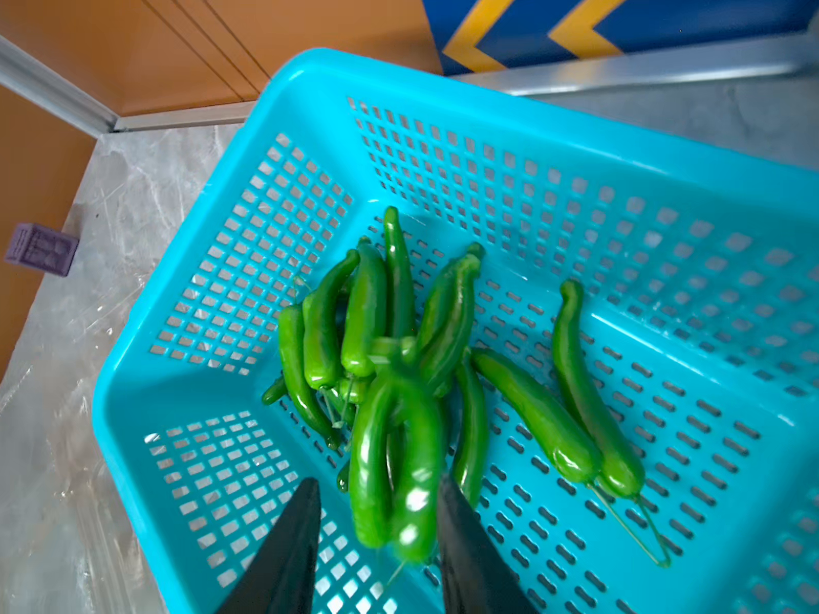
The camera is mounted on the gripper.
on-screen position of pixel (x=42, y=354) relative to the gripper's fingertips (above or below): above
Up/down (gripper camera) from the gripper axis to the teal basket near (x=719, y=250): up
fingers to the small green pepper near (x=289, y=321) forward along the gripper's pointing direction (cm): 15.5
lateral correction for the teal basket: right
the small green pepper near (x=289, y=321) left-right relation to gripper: left
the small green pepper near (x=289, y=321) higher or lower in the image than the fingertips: higher
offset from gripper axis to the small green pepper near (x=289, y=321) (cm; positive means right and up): [-6.5, -3.6]
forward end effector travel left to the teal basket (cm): 5.4
